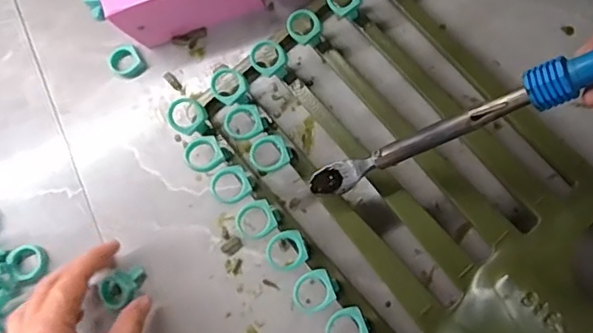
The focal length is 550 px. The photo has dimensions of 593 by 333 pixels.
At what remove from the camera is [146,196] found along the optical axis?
0.480 metres

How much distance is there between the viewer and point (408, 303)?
1.272ft

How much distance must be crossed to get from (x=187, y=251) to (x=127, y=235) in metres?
0.052

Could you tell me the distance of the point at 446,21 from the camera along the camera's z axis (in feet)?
1.474

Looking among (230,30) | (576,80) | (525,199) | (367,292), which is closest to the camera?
(576,80)

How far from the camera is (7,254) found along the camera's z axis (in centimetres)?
48.8

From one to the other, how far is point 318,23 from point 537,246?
23.7cm

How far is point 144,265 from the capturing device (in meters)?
0.468

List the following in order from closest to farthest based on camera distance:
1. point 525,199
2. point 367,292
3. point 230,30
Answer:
point 525,199, point 367,292, point 230,30

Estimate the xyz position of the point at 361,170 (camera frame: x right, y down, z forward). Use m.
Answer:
(0.048, 0.003, 0.399)

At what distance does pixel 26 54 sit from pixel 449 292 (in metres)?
0.416

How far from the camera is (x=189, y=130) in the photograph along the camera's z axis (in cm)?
45.1

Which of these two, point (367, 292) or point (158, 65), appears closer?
point (367, 292)

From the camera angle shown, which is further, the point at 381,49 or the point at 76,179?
the point at 76,179

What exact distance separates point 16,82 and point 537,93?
0.444 metres

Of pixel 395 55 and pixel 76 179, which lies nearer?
pixel 395 55

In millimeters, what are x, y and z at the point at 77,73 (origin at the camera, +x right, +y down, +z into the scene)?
(-184, -82, 515)

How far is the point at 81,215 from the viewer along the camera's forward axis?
0.490m

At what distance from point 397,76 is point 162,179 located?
0.210 m

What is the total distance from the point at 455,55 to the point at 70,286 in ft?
1.067

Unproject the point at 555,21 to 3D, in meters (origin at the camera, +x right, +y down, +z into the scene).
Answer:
(0.218, -0.122, 0.429)

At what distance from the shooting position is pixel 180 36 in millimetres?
489

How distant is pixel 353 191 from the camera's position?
446mm
